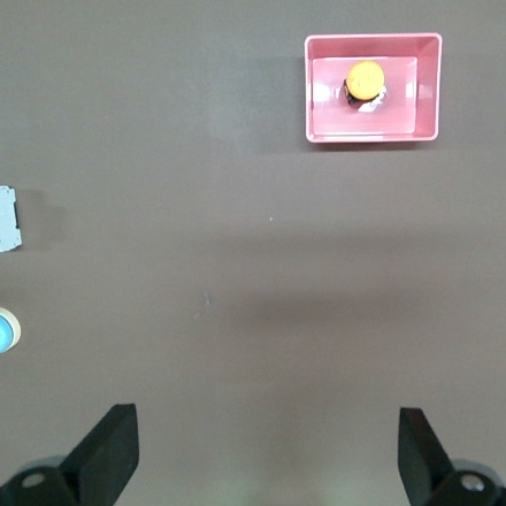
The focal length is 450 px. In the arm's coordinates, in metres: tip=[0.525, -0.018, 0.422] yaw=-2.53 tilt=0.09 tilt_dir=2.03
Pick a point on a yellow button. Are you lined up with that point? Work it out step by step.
Yellow button: at (363, 82)
Going straight down, the gripper lands at: (294, 237)
Gap right in the picture ≈ 0.076 m
Gap up in the picture ≈ 0.176 m
Picture right, in the arm's axes = (cos(yaw), sin(yaw)) = (cos(-2.53), sin(-2.53)) = (-0.819, -0.574)
Picture up, in the arm's axes = (-sin(yaw), cos(yaw)) = (0.574, -0.819)
Move = gap right × picture right + gap up × picture up = 0.076 × (-0.819, -0.574) + 0.176 × (0.574, -0.819) = (0.039, -0.188) m
New position = tip + move = (0.525, -0.018) + (0.039, -0.188) = (0.564, -0.206) m
Length of the move = √(0.039² + (-0.188)²) = 0.192 m
Lined up (within 0.02 m)? 0.192 ≥ 0.02, so no
